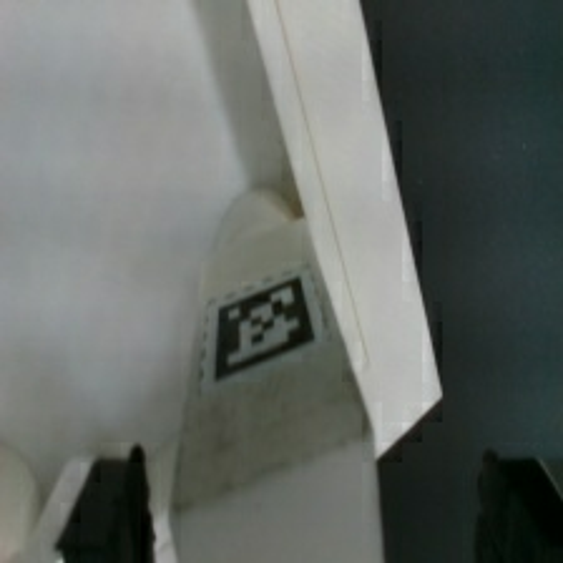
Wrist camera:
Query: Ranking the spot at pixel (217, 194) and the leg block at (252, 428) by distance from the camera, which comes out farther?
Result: The spot at pixel (217, 194), I'd say.
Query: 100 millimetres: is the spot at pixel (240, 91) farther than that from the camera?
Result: Yes
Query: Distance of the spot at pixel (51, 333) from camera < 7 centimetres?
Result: No
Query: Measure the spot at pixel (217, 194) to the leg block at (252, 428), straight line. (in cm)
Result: Roughly 8.3 centimetres.
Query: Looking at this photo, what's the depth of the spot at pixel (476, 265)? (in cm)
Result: Roughly 16.3 centimetres.
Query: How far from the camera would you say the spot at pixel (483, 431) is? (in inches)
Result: I'd say 7.0 inches.
